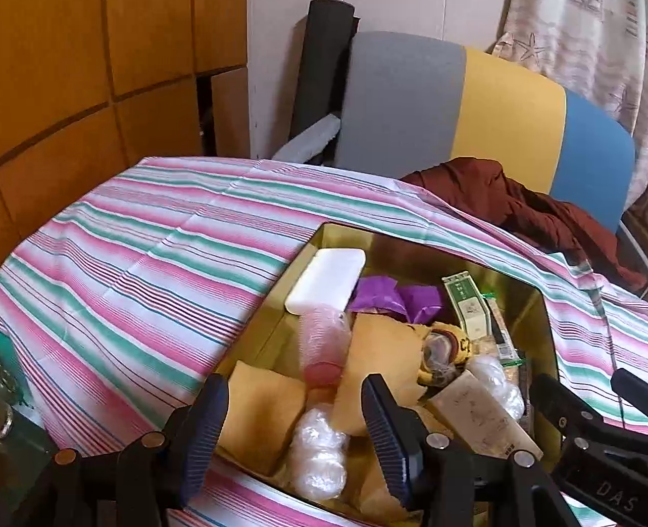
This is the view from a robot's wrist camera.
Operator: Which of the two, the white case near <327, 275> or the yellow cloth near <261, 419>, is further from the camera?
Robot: white case
